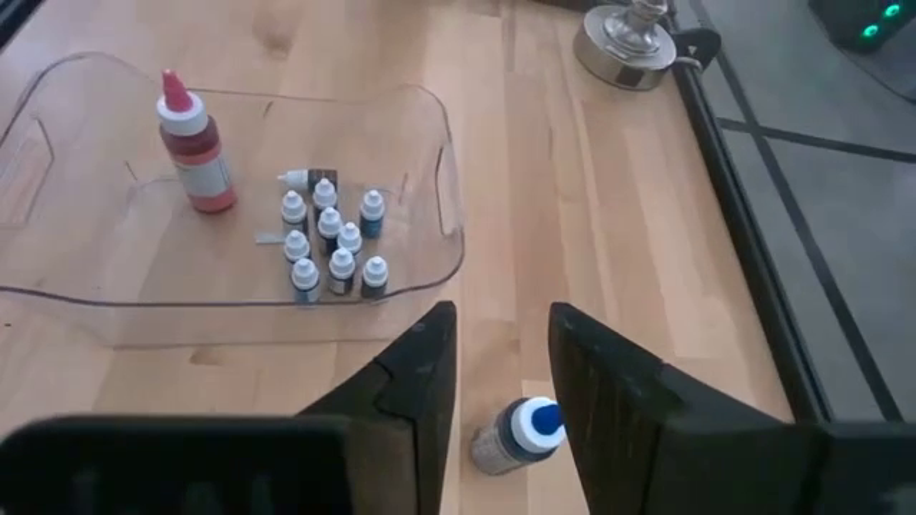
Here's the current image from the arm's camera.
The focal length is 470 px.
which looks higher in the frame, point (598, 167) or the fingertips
point (598, 167)

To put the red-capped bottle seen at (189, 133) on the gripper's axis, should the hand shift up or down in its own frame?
up

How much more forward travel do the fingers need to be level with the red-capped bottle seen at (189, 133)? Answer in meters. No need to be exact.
0.21 meters

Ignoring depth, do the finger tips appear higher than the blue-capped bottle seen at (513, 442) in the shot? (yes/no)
yes

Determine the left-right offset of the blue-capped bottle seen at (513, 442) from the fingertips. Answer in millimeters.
18 millimeters right

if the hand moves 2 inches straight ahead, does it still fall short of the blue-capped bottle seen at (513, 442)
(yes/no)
yes

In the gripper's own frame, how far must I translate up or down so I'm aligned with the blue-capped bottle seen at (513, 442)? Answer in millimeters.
126 millimeters down

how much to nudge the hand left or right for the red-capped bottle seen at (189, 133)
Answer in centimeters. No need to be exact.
19 centimeters left

